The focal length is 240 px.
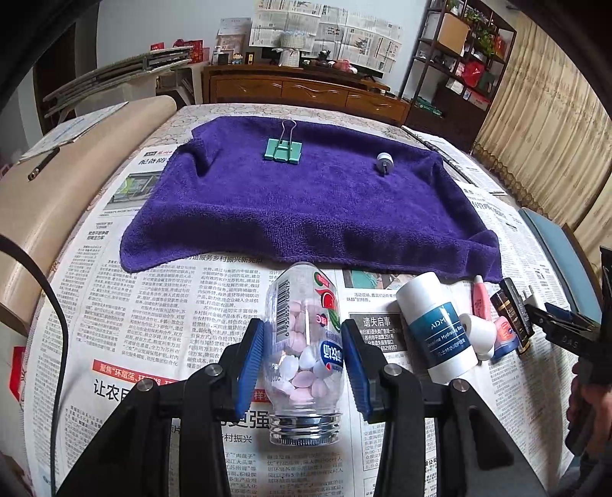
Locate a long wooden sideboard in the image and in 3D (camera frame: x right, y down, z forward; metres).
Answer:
(302,90), at (0.001, -1.426, 1.521)

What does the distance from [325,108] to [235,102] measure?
0.764 m

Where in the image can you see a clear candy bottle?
[304, 351]

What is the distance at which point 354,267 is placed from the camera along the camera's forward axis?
0.591 feet

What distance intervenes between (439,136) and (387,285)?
260.7cm

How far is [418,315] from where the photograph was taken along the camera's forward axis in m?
0.136

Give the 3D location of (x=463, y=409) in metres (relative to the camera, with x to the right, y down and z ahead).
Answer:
(0.050, 0.044, 0.049)

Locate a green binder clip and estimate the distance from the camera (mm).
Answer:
(282,150), 250 mm

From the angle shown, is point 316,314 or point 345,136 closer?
point 316,314

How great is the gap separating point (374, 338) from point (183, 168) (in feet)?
0.684

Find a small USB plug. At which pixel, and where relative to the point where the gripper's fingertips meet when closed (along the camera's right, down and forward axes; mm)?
[384, 161], offset (105, -168, 136)

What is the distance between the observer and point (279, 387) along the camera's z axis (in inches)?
3.22

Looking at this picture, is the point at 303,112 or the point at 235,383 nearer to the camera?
the point at 235,383

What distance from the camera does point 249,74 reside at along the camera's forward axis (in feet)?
4.497

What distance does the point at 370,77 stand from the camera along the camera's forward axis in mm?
1532

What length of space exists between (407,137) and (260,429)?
0.568 m

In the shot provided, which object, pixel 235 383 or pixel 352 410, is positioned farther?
pixel 352 410

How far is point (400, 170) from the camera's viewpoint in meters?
0.296

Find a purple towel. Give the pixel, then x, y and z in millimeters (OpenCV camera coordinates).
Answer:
(302, 206), at (0, -55, 210)

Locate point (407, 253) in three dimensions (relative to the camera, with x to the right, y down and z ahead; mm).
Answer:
(82, -10, 170)

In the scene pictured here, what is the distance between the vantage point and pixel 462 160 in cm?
44.8

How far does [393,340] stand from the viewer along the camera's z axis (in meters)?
0.149
